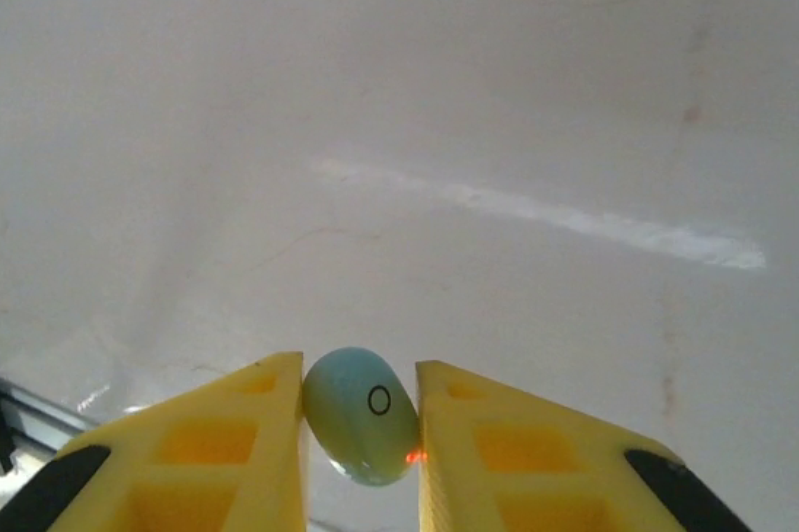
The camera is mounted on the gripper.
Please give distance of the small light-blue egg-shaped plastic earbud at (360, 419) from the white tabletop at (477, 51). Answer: 0.088 m
